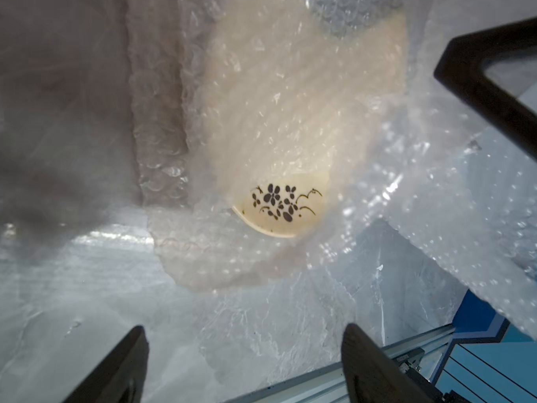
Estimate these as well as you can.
- Please give the three-axis offset from the jaws to the bubble wrap at pixel (322, 14). Report lengths in centimetres. Reply in plain English.
- Expressed in the hand's own frame, the displacement to the bubble wrap at pixel (322, 14) is 4.2 centimeters to the right, 10.3 centimeters up and 11.1 centimeters forward.
